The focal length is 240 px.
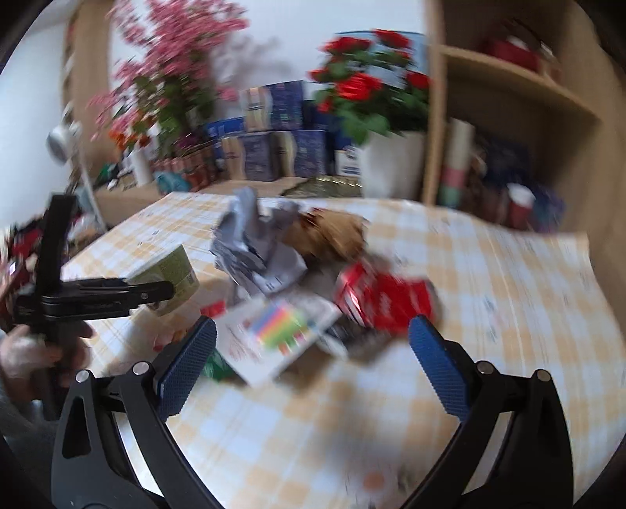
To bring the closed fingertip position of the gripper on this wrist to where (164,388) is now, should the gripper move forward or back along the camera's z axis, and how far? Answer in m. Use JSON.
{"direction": "back", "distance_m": 0.071}

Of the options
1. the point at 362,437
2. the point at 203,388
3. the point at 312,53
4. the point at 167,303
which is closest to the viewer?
the point at 362,437

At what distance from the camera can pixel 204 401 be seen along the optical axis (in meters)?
0.174

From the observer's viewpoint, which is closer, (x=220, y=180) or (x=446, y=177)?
(x=446, y=177)

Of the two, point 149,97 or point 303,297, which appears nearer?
point 303,297

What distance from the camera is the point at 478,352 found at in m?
0.197

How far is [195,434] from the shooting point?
145 millimetres

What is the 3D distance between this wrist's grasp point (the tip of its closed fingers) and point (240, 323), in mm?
93

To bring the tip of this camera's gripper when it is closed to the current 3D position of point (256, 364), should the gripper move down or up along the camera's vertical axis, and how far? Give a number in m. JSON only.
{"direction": "down", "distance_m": 0.053}

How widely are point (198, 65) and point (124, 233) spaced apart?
0.770 m

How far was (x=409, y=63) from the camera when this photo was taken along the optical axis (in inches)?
14.78

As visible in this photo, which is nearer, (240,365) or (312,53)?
(240,365)

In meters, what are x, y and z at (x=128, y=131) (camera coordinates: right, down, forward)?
(-0.947, -0.614, 0.848)

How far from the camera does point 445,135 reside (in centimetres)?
39.6

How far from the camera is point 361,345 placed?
0.184 meters

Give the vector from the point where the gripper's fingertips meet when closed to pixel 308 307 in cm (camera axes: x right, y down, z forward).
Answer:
(-0.5, 1.2, 7.8)

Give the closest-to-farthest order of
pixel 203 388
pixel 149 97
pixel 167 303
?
pixel 203 388 → pixel 167 303 → pixel 149 97

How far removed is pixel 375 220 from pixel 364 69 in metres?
0.314

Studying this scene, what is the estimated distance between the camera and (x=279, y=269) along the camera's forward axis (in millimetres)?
210

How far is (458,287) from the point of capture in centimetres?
28.2

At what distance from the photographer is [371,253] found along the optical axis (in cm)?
35.9

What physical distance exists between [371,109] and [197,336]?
44.3cm

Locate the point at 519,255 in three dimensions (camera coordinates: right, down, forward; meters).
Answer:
(0.387, 0.008, 0.330)

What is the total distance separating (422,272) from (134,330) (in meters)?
0.401

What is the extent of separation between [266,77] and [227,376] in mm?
985

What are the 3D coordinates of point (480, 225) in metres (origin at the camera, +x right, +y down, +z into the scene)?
(0.342, -0.053, 0.408)

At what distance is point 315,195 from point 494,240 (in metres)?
0.447
